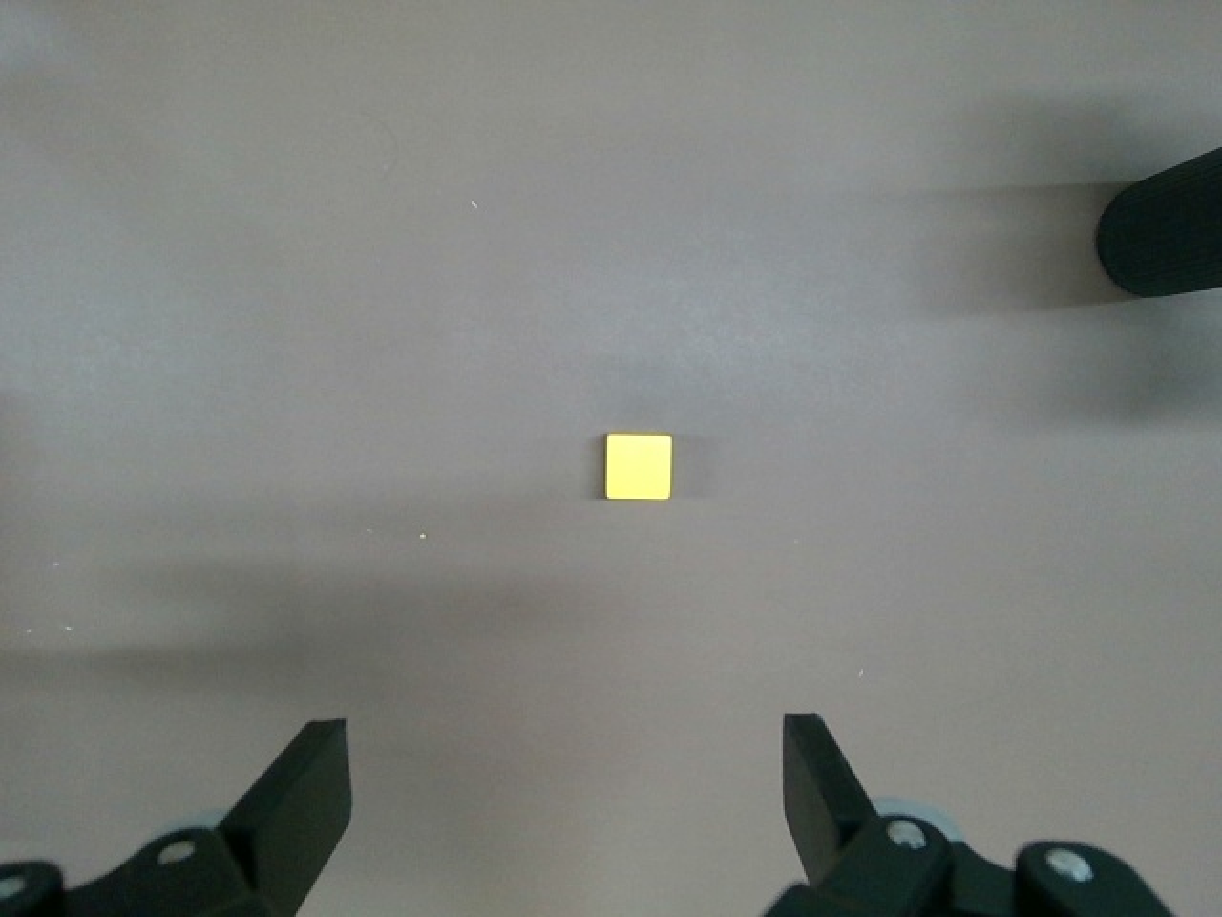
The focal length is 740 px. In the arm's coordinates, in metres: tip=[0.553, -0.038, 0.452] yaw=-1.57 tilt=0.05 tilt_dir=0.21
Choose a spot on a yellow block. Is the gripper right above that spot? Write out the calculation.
Yellow block: pixel (638, 457)
Where the gripper would land: (603, 495)
Offset right in the picture ~ 0.028 m
Offset up in the picture ~ 0.034 m
Picture right, in the arm's axes = (cos(yaw), sin(yaw)) = (cos(-1.57), sin(-1.57)) = (0.001, -1.000)
Picture up, in the arm's axes = (-sin(yaw), cos(yaw)) = (1.000, 0.001)
Move = offset right * picture right + offset up * picture up = 0.028 * (0.001, -1.000) + 0.034 * (1.000, 0.001) = (0.034, -0.028) m
Goal = tip + move = (0.553, -0.038) + (0.034, -0.028) = (0.587, -0.066) m
Length of the move = sqrt(0.034**2 + (-0.028)**2) = 0.044 m
Lined up (within 0.02 m)? 0.044 >= 0.02, so no
